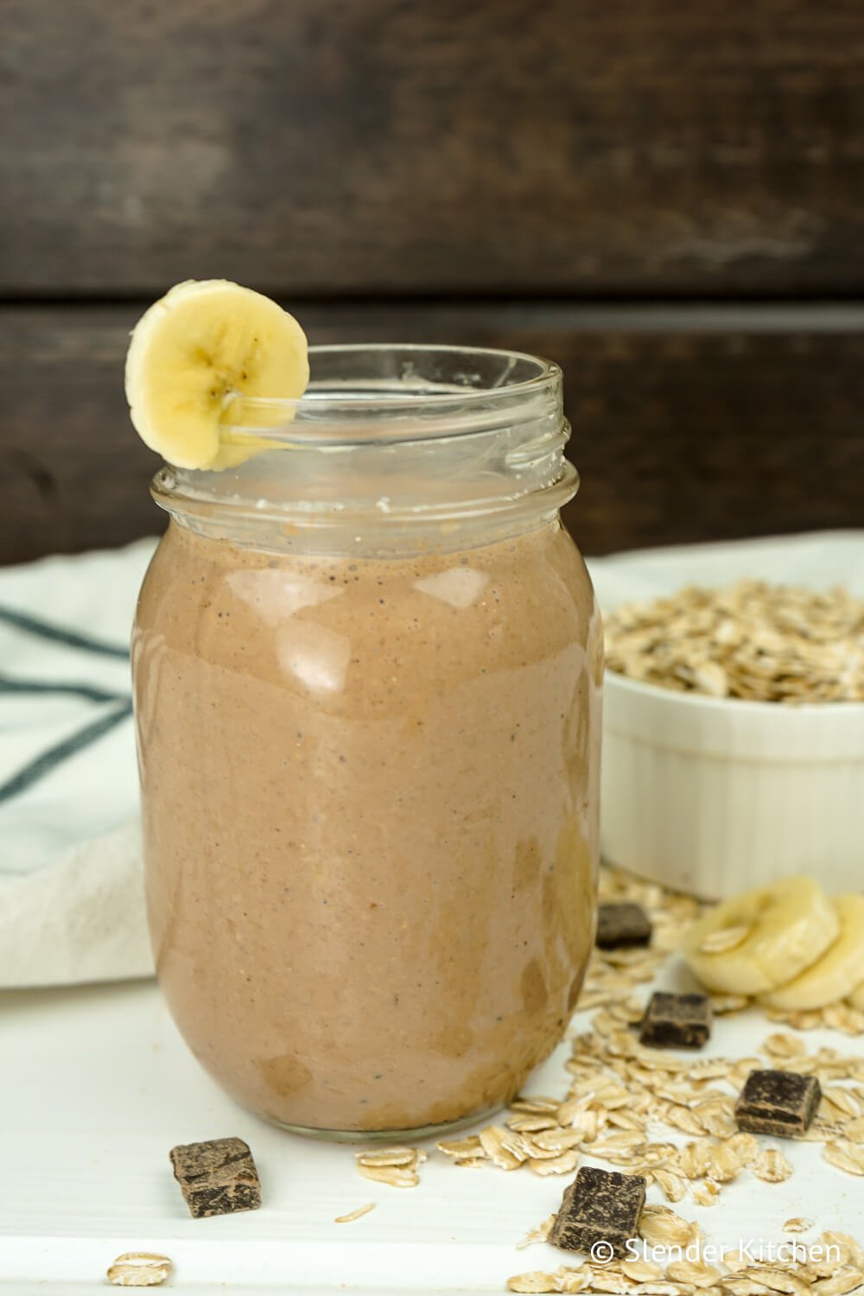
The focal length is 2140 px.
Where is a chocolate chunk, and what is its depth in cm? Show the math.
Location: (217, 1177)
Opposite edges: (168, 1153), (259, 1197)
Span in pixels = √((259 − 168)² + (1197 − 1153)²) = 101 px
Physical span ≈ 1.7 cm
Distance from the camera = focal length × physical span / span in pixels = 2140 × 1.7 / 101 = 36.0 cm
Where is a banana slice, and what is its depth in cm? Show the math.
Location: (209, 367)
Opposite edges: (144, 442), (269, 297)
Span in pixels = √((269 − 144)² + (442 − 297)²) = 191 px
Physical span ≈ 3.1 cm
Distance from the camera = focal length × physical span / span in pixels = 2140 × 3.1 / 191 = 34.7 cm
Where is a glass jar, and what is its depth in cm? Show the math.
Location: (373, 741)
Opposite edges: (354, 1137), (386, 346)
Span in pixels = √((386 − 354)² + (1137 − 346)²) = 792 px
Physical span ≈ 13.4 cm
Distance from the camera = focal length × physical span / span in pixels = 2140 × 13.4 / 792 = 36.2 cm
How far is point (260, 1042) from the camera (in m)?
0.37
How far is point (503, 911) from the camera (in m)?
0.37
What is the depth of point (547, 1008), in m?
0.38
